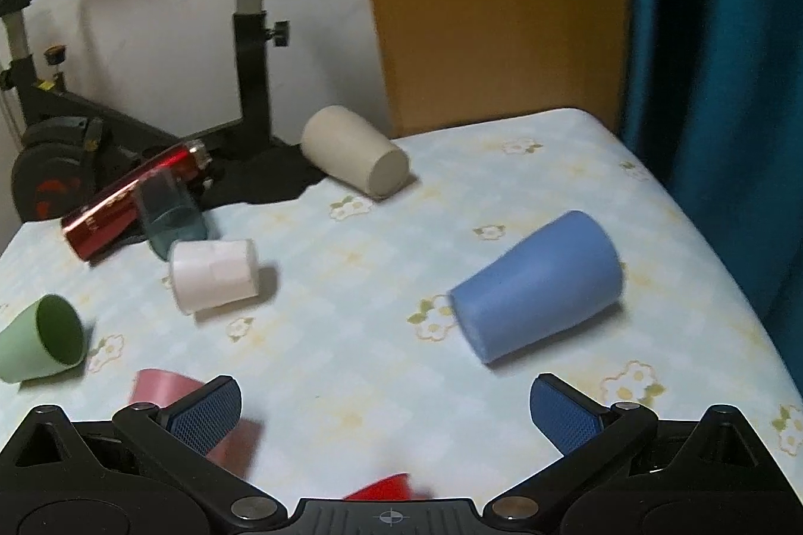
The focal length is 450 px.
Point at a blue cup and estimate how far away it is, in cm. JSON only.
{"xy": [537, 287], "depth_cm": 24.4}
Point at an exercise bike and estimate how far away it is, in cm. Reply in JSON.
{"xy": [251, 37], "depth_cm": 67.8}
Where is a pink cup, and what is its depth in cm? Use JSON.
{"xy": [168, 388], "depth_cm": 20.9}
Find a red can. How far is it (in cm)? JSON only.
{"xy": [126, 203], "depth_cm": 41.7}
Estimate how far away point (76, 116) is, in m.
0.74
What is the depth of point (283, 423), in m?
0.27
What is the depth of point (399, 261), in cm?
35.3
